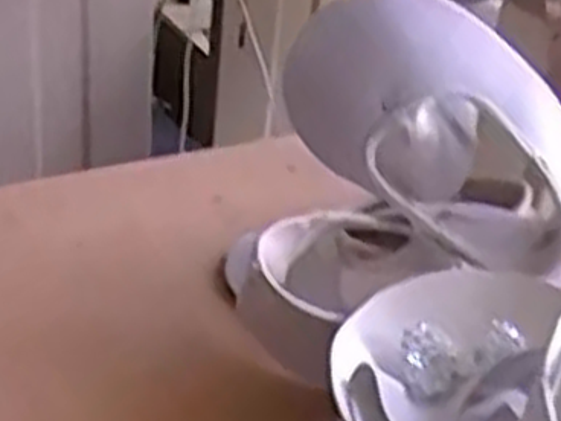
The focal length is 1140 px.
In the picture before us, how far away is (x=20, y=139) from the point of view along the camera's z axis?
1704 millimetres

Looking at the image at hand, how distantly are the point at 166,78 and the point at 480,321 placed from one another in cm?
144.5

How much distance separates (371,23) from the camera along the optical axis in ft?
1.895

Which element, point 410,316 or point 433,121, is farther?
point 433,121

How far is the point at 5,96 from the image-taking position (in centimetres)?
165.6

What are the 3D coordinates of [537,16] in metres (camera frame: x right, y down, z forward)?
(0.150, -0.113, 0.671)

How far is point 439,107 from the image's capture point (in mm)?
586

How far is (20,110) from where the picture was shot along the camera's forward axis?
1.677 m

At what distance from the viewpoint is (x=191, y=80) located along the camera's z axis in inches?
77.59

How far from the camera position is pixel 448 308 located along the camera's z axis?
1.760ft

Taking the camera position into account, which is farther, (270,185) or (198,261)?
(270,185)

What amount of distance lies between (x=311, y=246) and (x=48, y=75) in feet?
3.642

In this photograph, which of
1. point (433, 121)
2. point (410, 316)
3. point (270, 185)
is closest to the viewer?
point (410, 316)

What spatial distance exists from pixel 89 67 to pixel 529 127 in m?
1.169

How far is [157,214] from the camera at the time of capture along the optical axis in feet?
2.264

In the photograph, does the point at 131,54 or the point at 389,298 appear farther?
the point at 131,54

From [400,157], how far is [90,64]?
3.718 feet

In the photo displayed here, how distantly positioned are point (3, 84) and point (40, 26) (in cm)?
11.1

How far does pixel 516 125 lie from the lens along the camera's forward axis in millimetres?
573

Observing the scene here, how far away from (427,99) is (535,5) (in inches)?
5.18

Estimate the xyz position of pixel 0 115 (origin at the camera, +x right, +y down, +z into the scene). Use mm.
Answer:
(-412, -140, 1670)

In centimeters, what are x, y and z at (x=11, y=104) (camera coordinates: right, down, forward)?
(-39.5, -15.5, 166.7)

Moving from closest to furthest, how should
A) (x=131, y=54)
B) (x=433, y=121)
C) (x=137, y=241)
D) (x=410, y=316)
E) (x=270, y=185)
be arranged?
(x=410, y=316)
(x=433, y=121)
(x=137, y=241)
(x=270, y=185)
(x=131, y=54)
